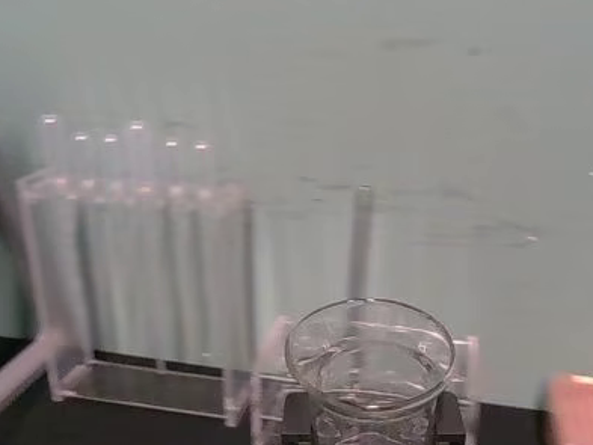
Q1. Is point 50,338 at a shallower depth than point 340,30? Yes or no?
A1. no

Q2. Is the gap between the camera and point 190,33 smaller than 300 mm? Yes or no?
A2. no

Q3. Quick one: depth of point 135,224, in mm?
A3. ~479 mm

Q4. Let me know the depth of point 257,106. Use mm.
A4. ~443 mm

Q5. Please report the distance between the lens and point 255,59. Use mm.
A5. ~431 mm

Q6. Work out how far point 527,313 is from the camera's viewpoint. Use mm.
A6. ~443 mm

